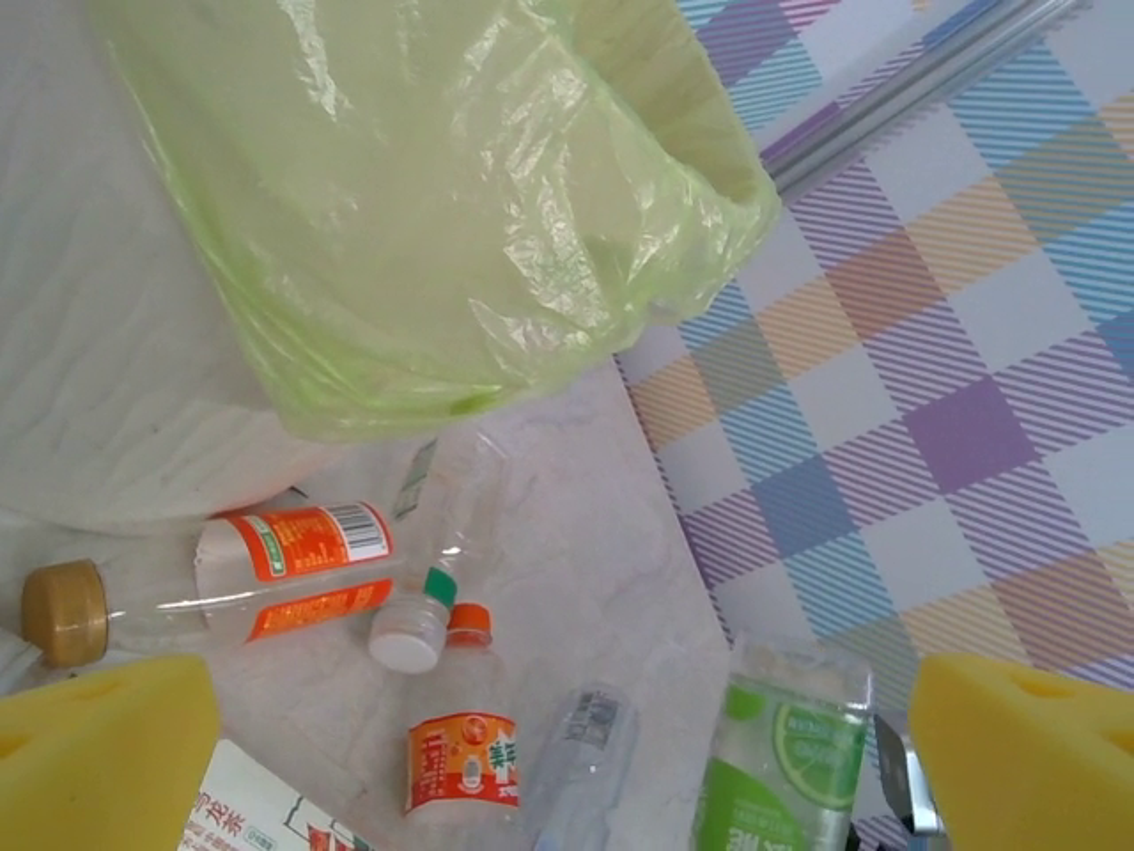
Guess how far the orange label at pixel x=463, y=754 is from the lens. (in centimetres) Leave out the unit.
34.7
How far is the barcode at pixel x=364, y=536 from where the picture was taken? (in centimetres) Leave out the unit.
34.8
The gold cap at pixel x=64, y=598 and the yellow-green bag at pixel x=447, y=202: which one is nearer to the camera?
yellow-green bag
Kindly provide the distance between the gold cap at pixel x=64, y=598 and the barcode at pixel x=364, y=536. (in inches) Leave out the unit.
5.0
